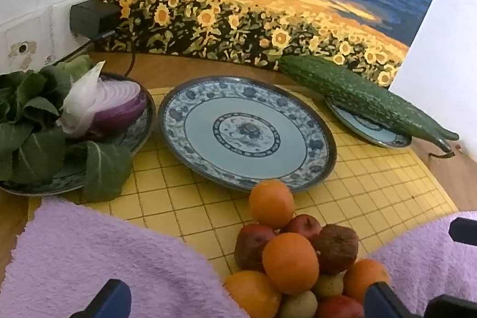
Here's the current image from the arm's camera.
Q: Width of the orange seen at (289, 256) please.
A: About 28 millimeters
Q: Which one is more in the foreground, the orange seen at (289, 256) or the large blue-and-white patterned plate seen at (238, 131)?
A: The orange
Q: Measure how far the smaller plate seen at (379, 135) and the black plug adapter seen at (95, 17) are from each other.
A: About 406 millimeters
